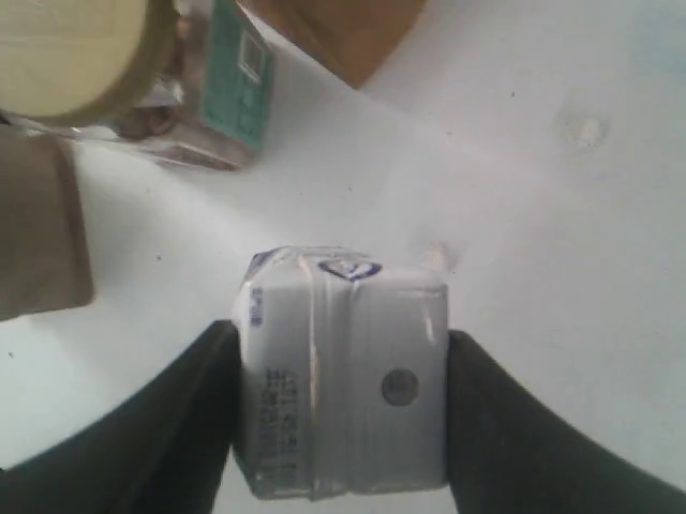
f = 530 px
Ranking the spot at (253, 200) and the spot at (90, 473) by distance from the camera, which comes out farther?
The spot at (253, 200)
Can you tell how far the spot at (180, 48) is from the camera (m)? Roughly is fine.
~0.23m
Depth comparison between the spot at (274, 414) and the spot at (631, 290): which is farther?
The spot at (631, 290)
